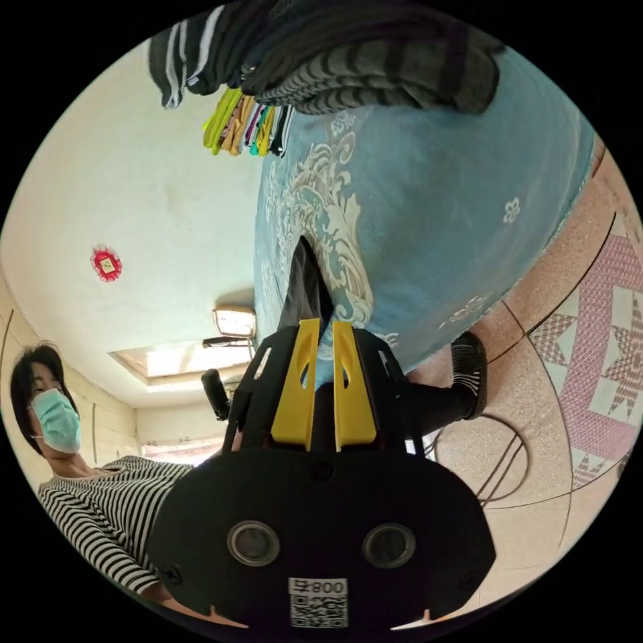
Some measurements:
Along the camera's optical axis, how much farther is the point at <419, 358> than the point at <490, 296>?
Answer: Approximately 7.4 cm.
Report the point-to-point distance between the point at <419, 358> and the point at <490, 296>.
Answer: Approximately 10.5 cm.
